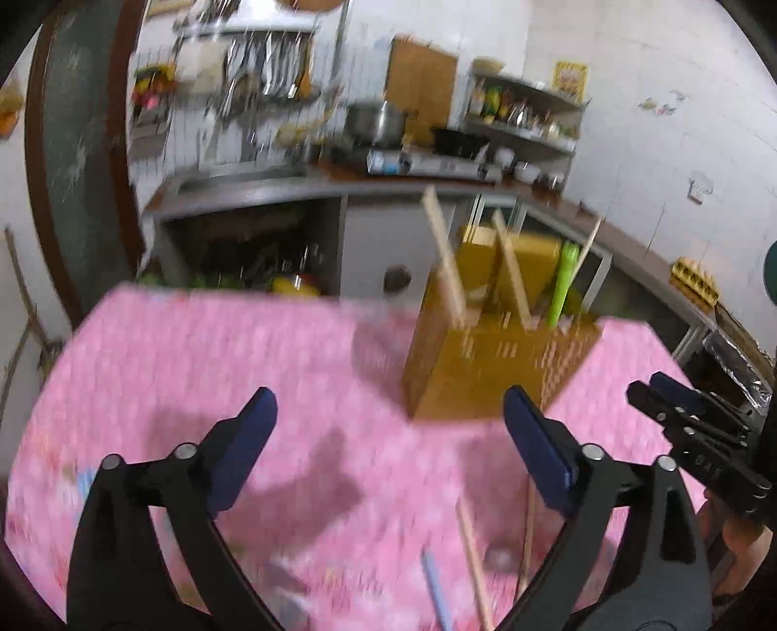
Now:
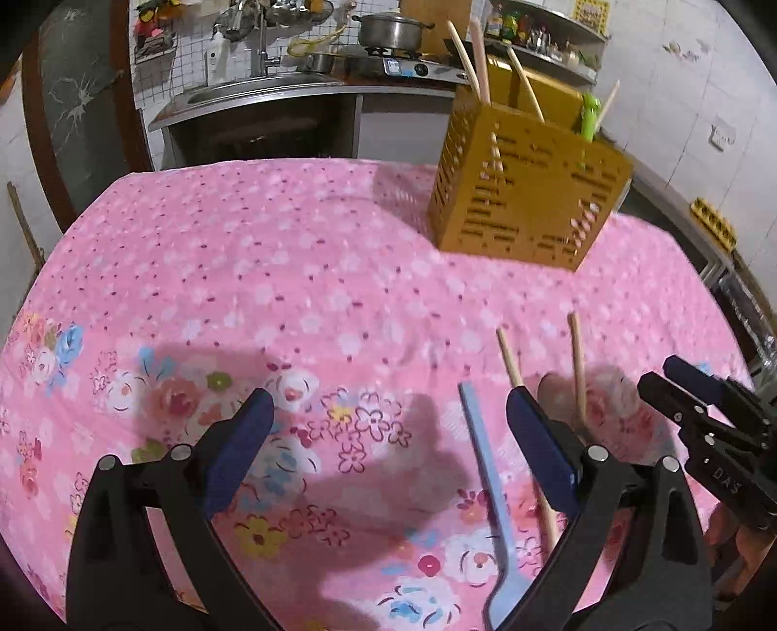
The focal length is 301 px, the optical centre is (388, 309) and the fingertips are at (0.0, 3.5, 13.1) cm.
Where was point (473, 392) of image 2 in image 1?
[432, 556]
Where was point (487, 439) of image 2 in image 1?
[441, 587]
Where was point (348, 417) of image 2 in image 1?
[336, 578]
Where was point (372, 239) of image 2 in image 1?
[351, 420]
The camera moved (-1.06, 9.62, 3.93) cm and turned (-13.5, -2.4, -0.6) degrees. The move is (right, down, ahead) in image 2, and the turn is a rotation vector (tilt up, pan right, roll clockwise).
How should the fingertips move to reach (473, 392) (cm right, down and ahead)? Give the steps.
In image 1: (432, 556)
Lens distortion: too large to triangulate
Estimated depth ≈ 16.9 cm
Right of the camera ≈ 5.1 cm
Down from the camera ≈ 5.0 cm
Offset = (right, down, depth) − fingertips = (5.1, 5.0, 16.9) − (0.0, 3.5, 13.1) = (5.1, 1.5, 3.8) cm
Between the fingers? no
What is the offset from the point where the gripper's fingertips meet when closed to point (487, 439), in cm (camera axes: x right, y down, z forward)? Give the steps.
In image 1: (441, 587)
Lens distortion: too large to triangulate
Estimated depth ≈ 15.1 cm
Right of the camera ≈ 5.6 cm
Down from the camera ≈ 7.3 cm
Offset = (right, down, depth) − fingertips = (5.6, 7.3, 15.1) − (0.0, 3.5, 13.1) = (5.6, 3.8, 2.0) cm
Between the fingers? no
